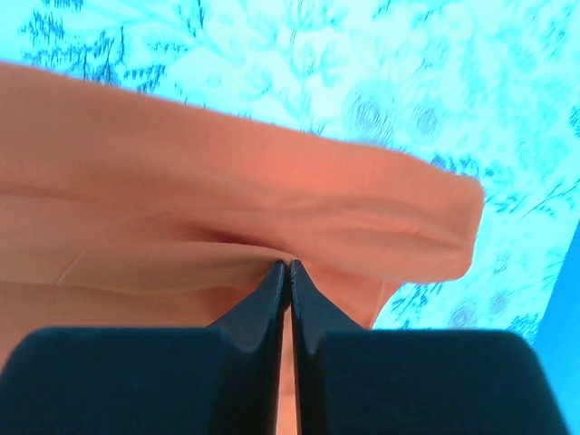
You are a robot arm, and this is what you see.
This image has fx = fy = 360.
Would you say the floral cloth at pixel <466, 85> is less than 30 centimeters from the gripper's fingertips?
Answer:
Yep.
